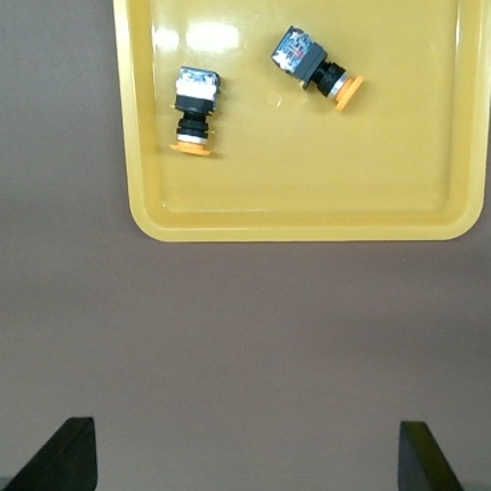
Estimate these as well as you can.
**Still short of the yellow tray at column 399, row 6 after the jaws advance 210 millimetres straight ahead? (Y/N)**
Y

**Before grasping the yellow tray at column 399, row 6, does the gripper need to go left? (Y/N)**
N

